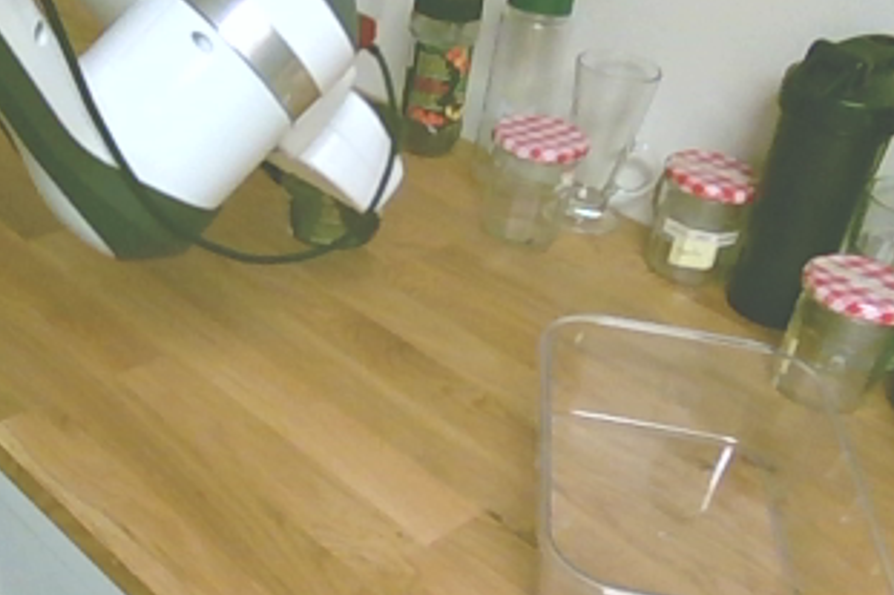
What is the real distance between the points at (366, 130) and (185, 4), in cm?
16.4
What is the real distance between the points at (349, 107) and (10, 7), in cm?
25.6
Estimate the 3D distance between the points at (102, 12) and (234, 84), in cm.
11.5
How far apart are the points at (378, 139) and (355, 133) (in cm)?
1.7
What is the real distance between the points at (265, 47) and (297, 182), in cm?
32.4
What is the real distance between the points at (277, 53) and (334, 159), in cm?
13.7
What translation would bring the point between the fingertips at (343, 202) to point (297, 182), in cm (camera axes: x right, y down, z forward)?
-3.4, -1.5, 0.3
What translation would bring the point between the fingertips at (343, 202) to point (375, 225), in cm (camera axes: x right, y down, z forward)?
2.2, 2.2, -2.7
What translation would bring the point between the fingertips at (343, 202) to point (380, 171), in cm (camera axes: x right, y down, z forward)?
1.7, 1.3, -16.2
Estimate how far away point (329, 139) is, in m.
0.64
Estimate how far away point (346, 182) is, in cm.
65.1
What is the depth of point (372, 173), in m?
0.66
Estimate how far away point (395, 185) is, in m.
0.68
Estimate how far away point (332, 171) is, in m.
0.64
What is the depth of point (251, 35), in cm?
50.1
